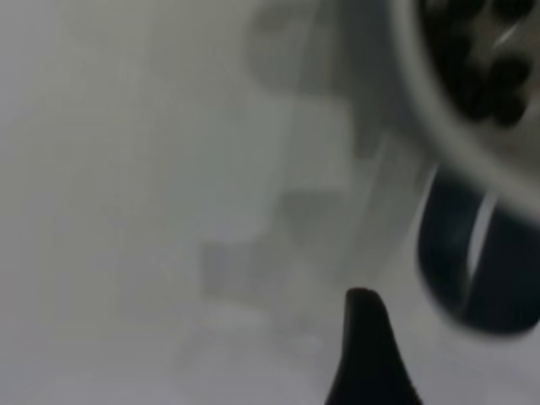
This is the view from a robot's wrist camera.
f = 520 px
Of the two, the point at (486,141) and the point at (186,351), which one is farther back?

point at (186,351)

What depth does the camera see the point at (101,256) at (cm)? Leave out the unit.

21.0

Q: distance between the point at (51,249) and the point at (257,294) (cm)? Leave out the unit.

8.6

Please tell me the depth of the point at (417,353) as seen from the camera. Answer in cm. Leave out the unit.

20.8

Can you estimate how far the point at (486,141) is from the point at (417,353) (cm)? Leave out the unit.

8.8

